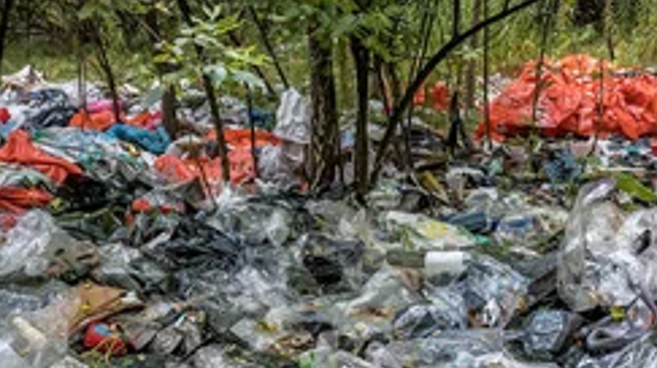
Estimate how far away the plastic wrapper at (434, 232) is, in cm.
404.7
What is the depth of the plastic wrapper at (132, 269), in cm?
369.5
